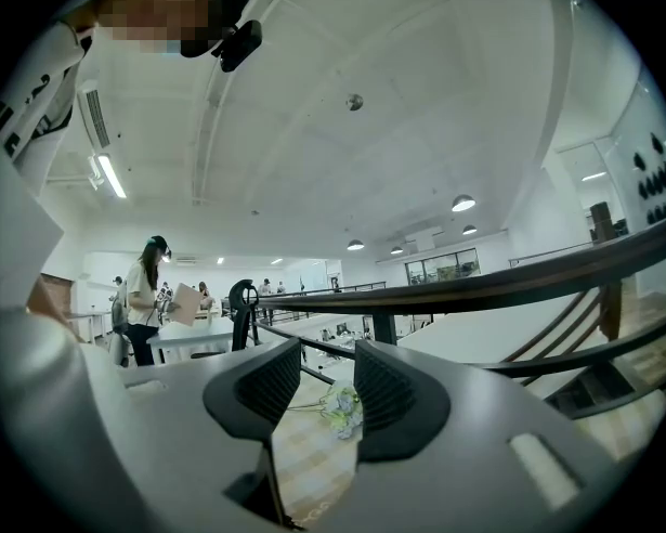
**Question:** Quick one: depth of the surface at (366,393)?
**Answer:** ~0.08 m

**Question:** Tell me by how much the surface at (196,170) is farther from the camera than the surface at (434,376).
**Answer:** ~2.15 m

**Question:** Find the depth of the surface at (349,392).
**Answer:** ~0.29 m

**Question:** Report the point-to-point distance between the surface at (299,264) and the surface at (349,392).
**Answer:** ~5.27 m

